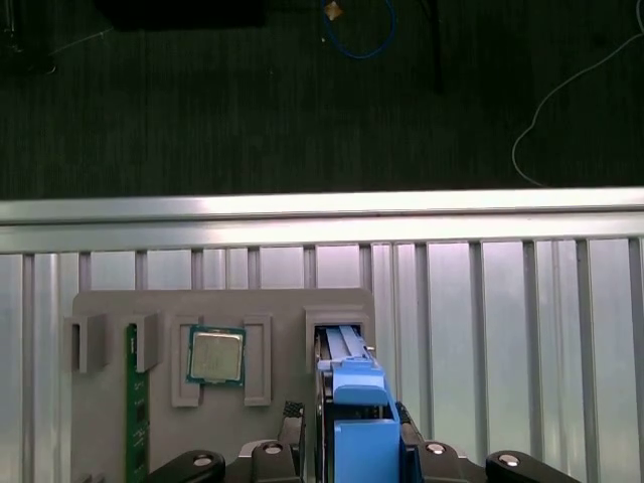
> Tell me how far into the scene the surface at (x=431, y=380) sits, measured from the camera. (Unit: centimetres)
28.1 cm
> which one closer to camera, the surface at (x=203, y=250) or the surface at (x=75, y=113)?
the surface at (x=203, y=250)
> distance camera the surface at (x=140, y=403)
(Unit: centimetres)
25.7 cm
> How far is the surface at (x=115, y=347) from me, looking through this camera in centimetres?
26.7 cm
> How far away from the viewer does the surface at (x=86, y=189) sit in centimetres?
108.3 cm
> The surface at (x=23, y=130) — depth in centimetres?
108.4 cm
